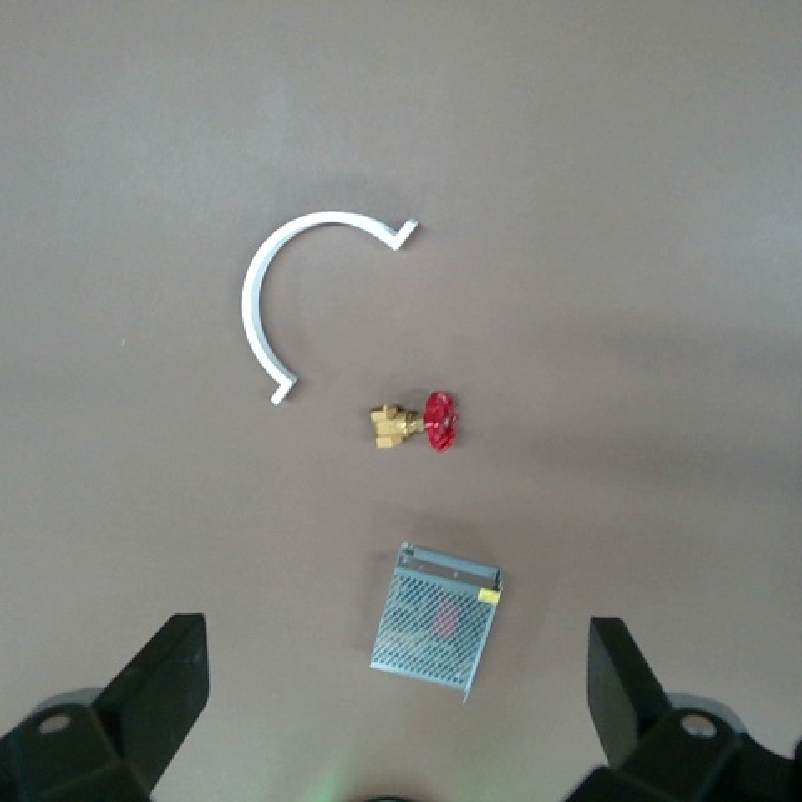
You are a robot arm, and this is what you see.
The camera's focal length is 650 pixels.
the white curved clip offset from gripper (L/R): 3 in left
L/R of the red valve w.r.t. gripper: right
TCP advance needed to reach the white curved clip: 16 in
the red valve ahead of fingertips along the tool axis: 15 in
